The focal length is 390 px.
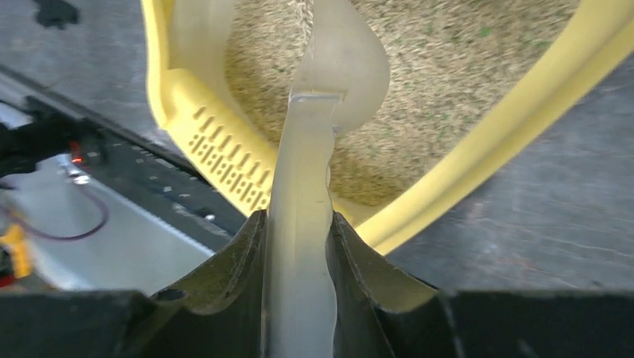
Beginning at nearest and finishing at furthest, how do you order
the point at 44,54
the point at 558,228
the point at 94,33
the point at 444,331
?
the point at 444,331 < the point at 558,228 < the point at 94,33 < the point at 44,54

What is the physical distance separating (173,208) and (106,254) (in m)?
0.30

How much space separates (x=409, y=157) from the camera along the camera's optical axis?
346 mm

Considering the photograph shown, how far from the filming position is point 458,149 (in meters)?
0.19

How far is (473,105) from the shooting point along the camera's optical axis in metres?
0.30

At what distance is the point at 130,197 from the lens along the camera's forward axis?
623mm

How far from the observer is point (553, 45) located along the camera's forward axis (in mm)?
152

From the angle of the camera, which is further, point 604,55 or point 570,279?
point 570,279

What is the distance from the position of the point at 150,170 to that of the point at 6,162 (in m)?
0.20

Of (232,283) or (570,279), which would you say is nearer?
(232,283)

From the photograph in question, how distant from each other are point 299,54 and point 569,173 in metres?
0.25

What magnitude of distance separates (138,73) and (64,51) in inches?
6.16

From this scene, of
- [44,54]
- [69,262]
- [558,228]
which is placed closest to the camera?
[558,228]

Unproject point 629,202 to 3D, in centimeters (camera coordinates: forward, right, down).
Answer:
(29.6, 23.5, 1.7)

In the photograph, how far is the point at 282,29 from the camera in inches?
13.86

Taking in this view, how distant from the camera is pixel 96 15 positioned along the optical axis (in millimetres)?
486

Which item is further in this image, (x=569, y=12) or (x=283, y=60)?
(x=283, y=60)

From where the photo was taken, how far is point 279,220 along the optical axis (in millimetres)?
132

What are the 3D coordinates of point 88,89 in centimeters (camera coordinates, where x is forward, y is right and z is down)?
(56.1, -34.3, -13.4)

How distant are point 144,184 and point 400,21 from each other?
46.0 cm

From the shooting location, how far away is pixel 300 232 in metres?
0.13

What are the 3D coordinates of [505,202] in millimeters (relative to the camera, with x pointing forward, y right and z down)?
(340, 164, 20)

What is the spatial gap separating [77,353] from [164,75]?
338 mm
